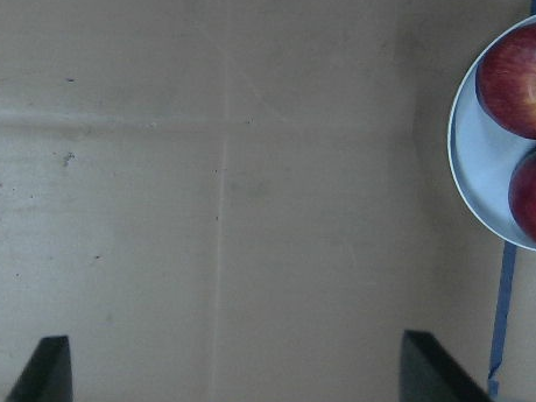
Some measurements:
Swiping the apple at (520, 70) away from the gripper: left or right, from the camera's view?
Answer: Right
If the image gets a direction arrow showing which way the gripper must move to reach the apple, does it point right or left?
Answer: Right
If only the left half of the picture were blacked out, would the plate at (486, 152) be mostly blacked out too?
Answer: No
